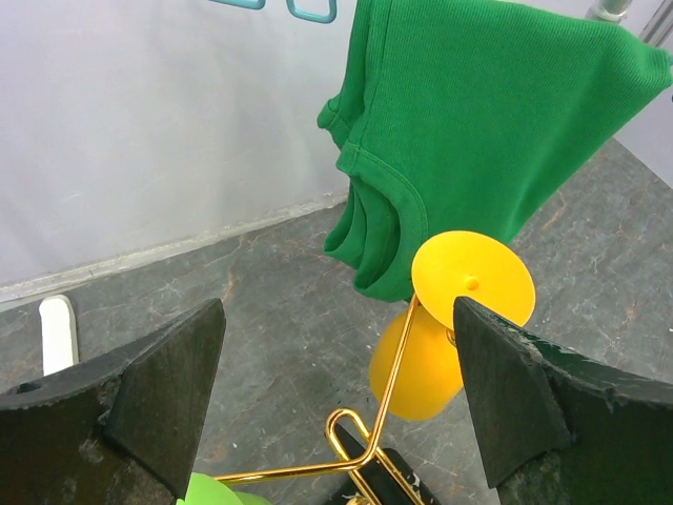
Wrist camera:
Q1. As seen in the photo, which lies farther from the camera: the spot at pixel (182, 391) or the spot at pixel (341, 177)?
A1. spot at pixel (341, 177)

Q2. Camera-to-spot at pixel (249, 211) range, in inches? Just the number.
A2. 22.7

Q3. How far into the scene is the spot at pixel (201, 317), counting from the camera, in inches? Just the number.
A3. 4.9

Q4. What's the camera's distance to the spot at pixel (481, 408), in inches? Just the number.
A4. 4.6

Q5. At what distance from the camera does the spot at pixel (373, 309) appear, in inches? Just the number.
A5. 21.5

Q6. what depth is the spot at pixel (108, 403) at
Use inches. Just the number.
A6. 3.0

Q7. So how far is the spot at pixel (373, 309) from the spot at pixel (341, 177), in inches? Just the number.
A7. 7.7

